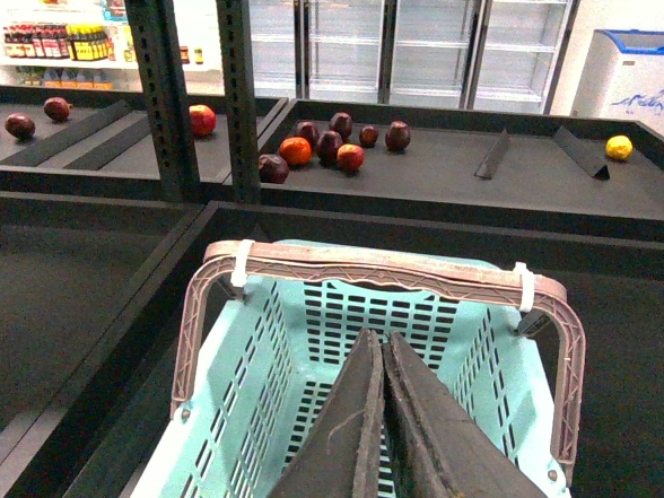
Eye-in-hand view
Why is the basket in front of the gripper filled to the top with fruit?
The basket isn't filled with fruit; it looks empty.
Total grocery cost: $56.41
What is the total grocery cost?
$56.41
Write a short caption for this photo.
A shopping basket sits in front of a nearly empty produce display in a store.
Looking at this photo, what's the depth of point <247, 151>?
Approx. 851 millimetres.
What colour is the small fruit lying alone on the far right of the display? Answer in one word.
Yellow
